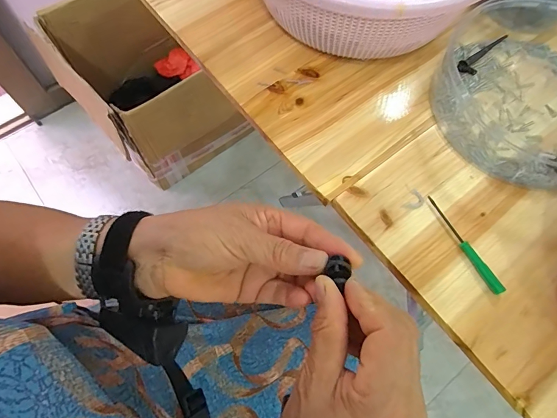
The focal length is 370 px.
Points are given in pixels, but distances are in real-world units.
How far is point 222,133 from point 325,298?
0.98m

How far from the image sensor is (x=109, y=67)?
4.030 ft

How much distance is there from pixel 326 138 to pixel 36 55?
1.21m

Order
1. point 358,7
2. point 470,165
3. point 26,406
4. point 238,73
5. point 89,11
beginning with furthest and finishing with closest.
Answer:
point 89,11, point 238,73, point 470,165, point 358,7, point 26,406

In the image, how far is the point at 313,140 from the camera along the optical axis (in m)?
0.37

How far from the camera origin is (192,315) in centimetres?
47.2

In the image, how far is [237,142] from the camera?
4.267ft

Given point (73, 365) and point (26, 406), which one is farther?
point (73, 365)

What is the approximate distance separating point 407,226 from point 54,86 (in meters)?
1.32

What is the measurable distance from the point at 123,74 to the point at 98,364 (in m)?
1.19

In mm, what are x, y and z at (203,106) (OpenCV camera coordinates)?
(-194, -263, 964)

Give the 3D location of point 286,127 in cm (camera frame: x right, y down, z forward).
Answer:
(0.8, -8.3, 37.7)

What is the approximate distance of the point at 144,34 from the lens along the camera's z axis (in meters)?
1.18

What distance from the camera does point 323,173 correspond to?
0.36 m

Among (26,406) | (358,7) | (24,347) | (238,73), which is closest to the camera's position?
(26,406)

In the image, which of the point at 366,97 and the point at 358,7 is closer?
the point at 358,7

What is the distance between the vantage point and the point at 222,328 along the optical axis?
1.505 feet

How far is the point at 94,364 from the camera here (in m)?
0.30

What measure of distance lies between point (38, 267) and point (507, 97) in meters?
0.46

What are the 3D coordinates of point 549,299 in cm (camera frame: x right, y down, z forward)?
(22.7, 7.6, 31.3)

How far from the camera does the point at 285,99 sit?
391 millimetres

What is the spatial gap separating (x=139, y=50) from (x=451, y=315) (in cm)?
124.9

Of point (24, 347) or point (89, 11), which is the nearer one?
point (24, 347)
